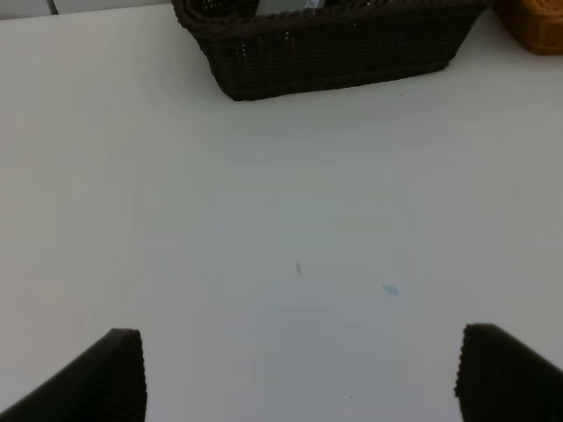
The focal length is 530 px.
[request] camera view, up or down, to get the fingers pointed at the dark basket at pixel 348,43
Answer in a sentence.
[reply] In the wrist camera image, pointing straight at the dark basket at pixel 348,43 requires the gripper to move up.
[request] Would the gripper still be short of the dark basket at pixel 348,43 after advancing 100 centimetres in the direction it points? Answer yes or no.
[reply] No
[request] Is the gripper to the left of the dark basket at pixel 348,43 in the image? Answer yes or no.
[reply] Yes
